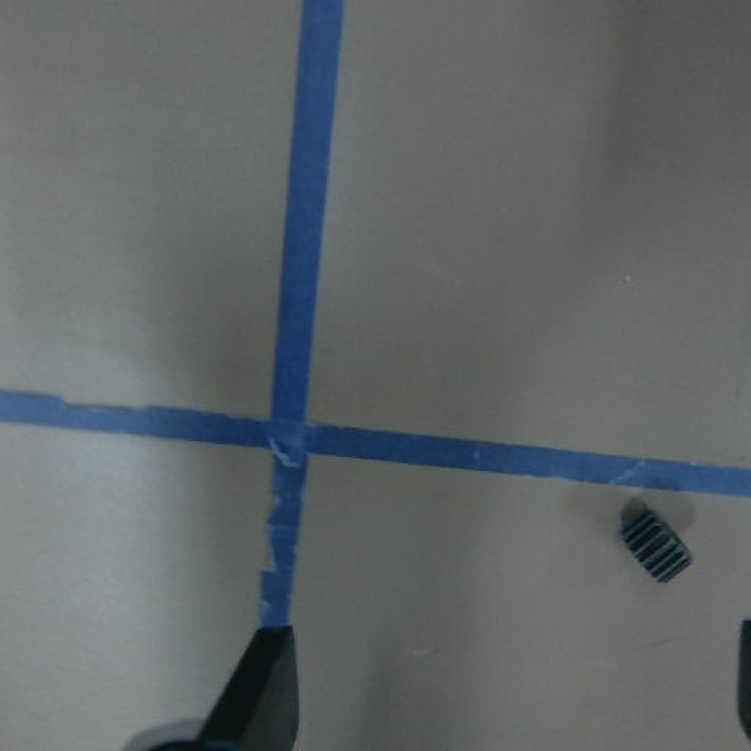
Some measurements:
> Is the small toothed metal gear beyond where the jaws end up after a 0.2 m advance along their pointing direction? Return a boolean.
false
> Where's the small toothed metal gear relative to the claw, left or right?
right
